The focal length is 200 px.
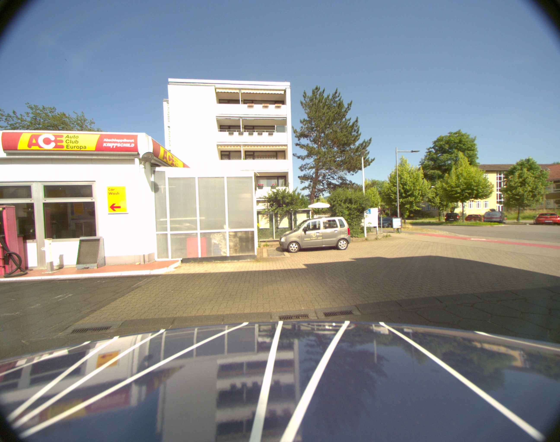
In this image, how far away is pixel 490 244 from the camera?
10198mm

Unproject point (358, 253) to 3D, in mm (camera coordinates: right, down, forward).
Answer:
(3460, 1368, 8742)

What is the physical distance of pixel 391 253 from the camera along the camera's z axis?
8573 millimetres

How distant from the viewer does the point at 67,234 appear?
11.7 meters

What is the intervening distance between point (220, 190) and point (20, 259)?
642 cm

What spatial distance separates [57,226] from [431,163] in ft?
215

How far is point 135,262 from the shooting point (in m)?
6.61

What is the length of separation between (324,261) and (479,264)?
4.69m

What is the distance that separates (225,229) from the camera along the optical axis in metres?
7.28

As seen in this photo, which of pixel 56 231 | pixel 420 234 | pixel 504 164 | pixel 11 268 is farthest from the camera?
pixel 504 164

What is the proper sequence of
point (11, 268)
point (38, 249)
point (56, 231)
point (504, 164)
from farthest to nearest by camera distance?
point (504, 164)
point (56, 231)
point (38, 249)
point (11, 268)

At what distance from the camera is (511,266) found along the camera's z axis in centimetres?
573

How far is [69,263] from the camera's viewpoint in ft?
21.1

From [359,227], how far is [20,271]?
1468 centimetres

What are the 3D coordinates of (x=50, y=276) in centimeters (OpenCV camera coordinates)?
(-690, 159, 589)

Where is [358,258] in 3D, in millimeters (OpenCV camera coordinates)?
(3081, 1404, 7818)

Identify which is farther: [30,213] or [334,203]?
[334,203]

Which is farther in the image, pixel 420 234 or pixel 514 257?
pixel 420 234

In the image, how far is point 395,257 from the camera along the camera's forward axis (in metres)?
7.61

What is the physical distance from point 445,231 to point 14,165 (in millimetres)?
27046

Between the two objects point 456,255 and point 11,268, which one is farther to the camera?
point 456,255

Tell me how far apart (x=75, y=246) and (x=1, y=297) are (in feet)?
6.77

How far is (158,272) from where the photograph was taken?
6.08 m
